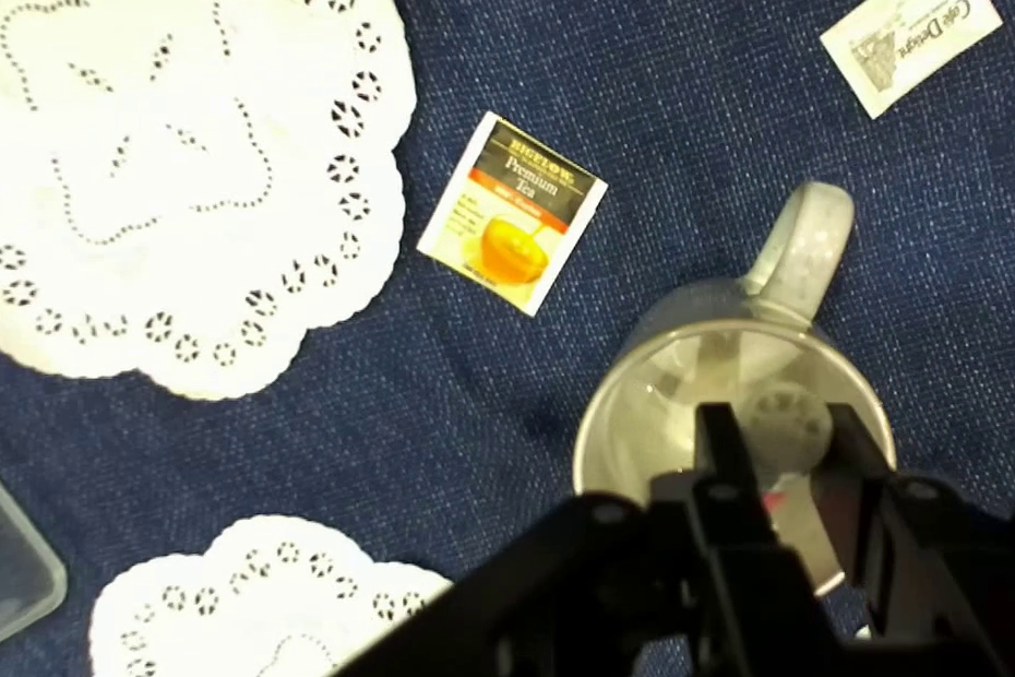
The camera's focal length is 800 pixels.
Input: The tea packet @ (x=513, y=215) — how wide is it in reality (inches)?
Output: 2.3 in
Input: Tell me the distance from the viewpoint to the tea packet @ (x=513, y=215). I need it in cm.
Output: 32.8 cm
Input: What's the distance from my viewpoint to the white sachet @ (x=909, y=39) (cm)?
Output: 30.3 cm
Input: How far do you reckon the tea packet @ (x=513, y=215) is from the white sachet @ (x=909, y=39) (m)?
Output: 0.167 m
